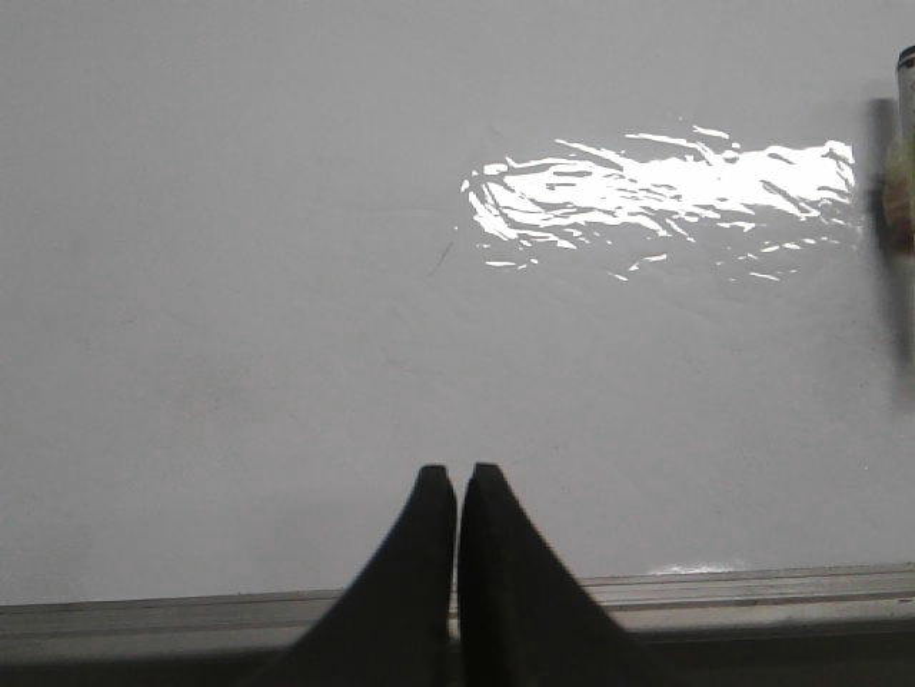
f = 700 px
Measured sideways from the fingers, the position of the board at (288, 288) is 6.6 centimetres to the left.
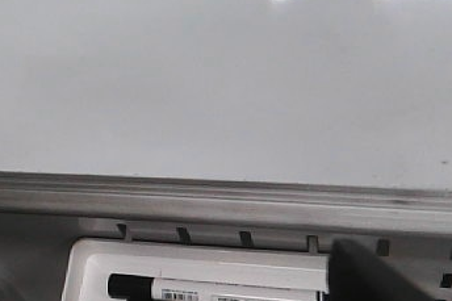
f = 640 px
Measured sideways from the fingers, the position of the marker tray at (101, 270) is 2.7 centimetres to the left.
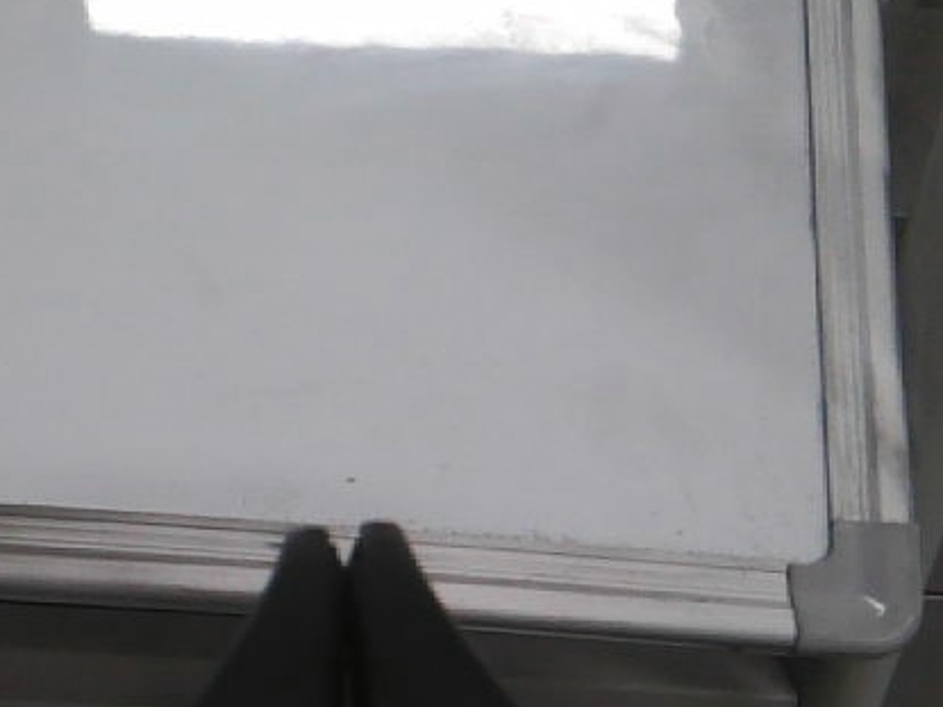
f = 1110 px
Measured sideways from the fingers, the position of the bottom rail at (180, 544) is 3.8 centimetres to the left.
